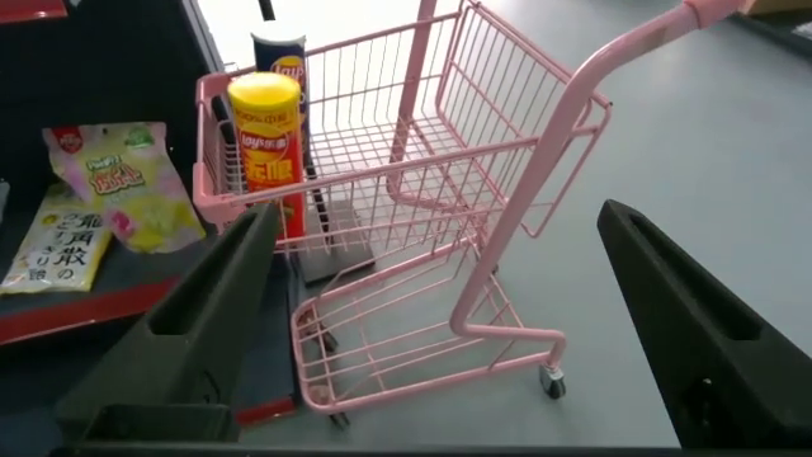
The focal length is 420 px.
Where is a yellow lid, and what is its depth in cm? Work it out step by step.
Pixel: (263, 89)
Opposite edges: (227, 90), (300, 90)
Size in pixels = 300 - 227 = 73 px
Actual size ~ 6.8 cm
Depth = focal length * actual size / size in pixels = 420 * 6.8 / 73 = 39.1 cm
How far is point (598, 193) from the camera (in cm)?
147.9
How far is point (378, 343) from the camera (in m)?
1.079
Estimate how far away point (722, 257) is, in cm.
131.5
